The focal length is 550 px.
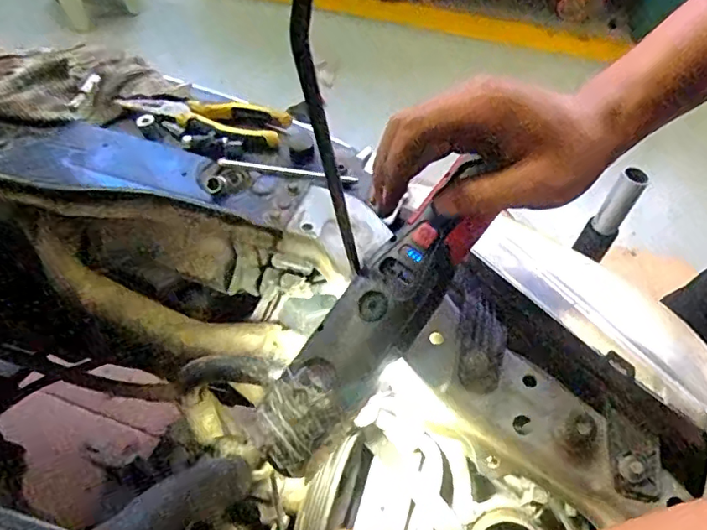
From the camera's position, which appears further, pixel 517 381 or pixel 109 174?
pixel 109 174

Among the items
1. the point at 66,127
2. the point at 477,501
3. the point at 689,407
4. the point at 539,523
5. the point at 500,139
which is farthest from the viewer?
the point at 66,127

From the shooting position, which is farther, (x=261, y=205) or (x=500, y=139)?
(x=261, y=205)

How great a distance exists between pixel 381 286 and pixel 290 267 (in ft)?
0.586

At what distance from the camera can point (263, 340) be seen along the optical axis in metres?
0.539

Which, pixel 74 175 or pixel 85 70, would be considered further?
pixel 85 70

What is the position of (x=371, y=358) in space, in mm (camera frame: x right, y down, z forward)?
(13, 66, 384)

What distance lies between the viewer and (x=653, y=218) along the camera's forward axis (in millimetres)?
745

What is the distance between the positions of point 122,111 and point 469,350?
1.476 ft

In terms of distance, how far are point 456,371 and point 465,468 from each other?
189mm

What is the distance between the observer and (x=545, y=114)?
1.019 ft

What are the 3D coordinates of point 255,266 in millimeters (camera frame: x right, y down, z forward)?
(-100, 1, 573)

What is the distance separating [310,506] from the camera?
1.749ft

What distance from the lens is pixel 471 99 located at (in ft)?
1.001

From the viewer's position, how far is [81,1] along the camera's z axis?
1.986 metres

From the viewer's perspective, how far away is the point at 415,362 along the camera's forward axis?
40.2 centimetres

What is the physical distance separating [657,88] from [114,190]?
17.35 inches

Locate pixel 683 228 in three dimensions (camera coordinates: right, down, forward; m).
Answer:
(0.458, -0.051, 0.732)

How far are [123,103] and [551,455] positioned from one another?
54.4 cm

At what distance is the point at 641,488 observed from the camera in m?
0.341

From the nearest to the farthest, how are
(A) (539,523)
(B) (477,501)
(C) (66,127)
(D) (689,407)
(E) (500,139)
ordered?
(E) (500,139) < (D) (689,407) < (A) (539,523) < (B) (477,501) < (C) (66,127)

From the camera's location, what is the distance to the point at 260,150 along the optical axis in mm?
569

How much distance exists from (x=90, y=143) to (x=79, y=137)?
0.052 feet
